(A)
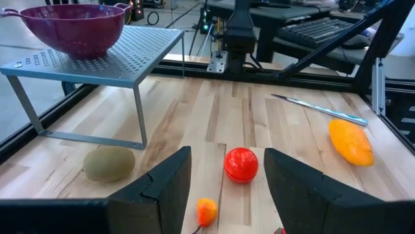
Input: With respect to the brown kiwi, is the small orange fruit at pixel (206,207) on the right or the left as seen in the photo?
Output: right
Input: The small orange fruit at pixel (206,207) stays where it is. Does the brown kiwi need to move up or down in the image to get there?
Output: down
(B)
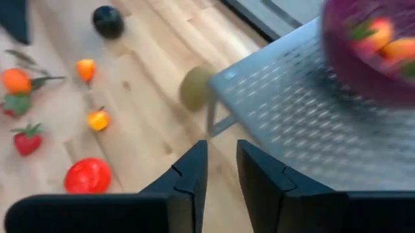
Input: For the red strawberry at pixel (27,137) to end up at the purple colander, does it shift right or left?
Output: right
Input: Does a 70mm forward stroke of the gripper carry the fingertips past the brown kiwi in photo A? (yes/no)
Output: no
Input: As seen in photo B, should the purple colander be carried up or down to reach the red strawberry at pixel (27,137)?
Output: down
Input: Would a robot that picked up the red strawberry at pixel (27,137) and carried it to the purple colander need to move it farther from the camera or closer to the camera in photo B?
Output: closer
